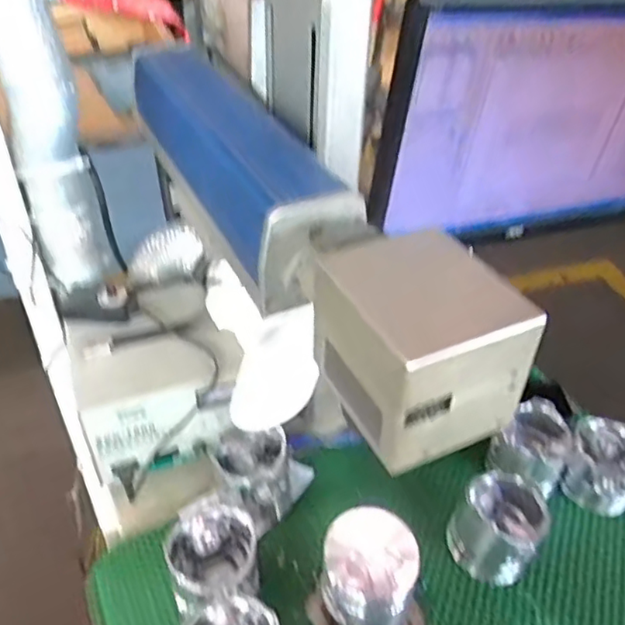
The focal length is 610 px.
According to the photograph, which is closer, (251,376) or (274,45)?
(274,45)

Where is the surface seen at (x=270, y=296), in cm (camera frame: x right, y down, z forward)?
(-3.5, -1.3, 50.3)

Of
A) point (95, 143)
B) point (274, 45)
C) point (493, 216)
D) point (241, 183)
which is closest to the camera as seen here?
point (241, 183)

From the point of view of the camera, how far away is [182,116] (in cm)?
61.9

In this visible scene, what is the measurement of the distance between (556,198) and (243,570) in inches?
23.37

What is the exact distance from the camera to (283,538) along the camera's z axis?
0.707 m

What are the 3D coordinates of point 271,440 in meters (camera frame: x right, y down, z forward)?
(-0.051, 0.157, 0.754)

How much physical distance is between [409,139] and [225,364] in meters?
0.331

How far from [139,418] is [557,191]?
23.37 inches

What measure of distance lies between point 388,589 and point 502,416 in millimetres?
255

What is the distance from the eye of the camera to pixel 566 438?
75.7 centimetres

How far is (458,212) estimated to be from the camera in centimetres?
74.1

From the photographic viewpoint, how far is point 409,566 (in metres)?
0.582

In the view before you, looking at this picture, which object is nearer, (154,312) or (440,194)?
(440,194)

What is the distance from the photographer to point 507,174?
2.403ft

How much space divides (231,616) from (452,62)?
57.3 cm

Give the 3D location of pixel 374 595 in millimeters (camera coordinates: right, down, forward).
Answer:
(57, 259, 561)

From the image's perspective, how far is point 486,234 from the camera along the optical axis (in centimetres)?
79.0

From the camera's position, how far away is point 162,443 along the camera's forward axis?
74.1cm

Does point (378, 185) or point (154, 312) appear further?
point (154, 312)

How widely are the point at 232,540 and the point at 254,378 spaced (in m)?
0.177

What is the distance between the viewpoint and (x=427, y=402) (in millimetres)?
350

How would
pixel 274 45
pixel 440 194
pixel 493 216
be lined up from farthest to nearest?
pixel 493 216 → pixel 440 194 → pixel 274 45
